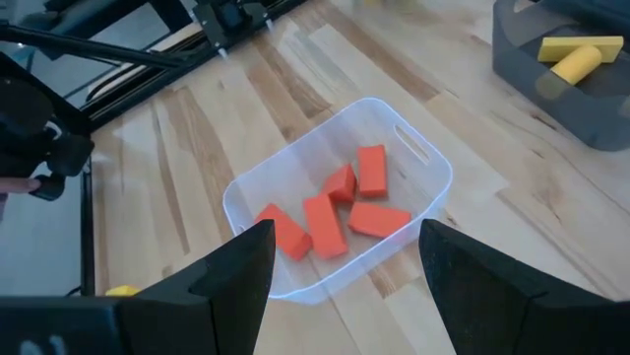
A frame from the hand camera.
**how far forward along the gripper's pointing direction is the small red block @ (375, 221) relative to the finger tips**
7.9 inches

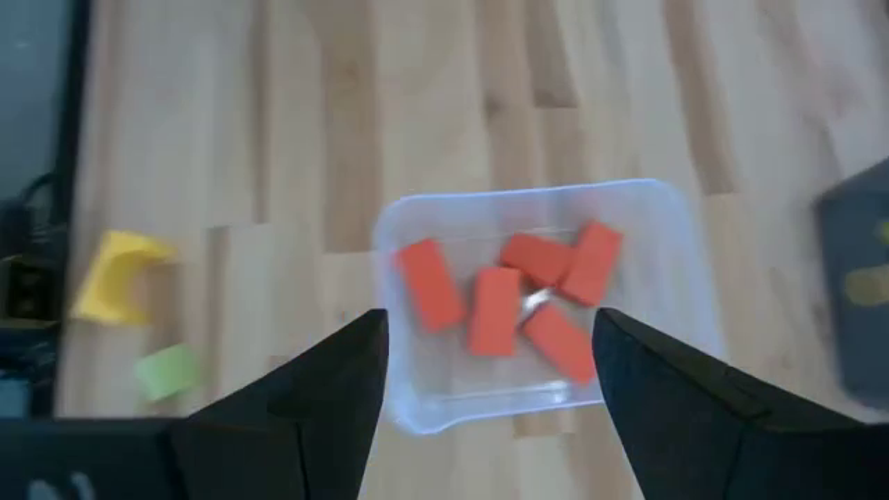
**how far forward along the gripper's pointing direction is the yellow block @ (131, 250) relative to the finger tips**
7.6 inches

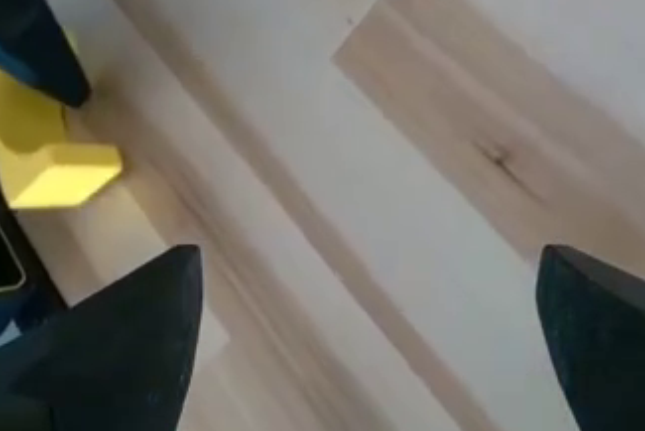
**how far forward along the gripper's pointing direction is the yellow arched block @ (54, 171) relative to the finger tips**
4.0 inches

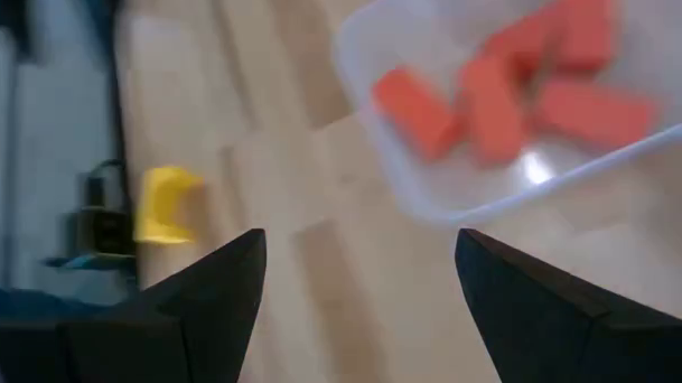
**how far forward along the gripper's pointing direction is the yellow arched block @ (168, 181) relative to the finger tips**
7.5 inches

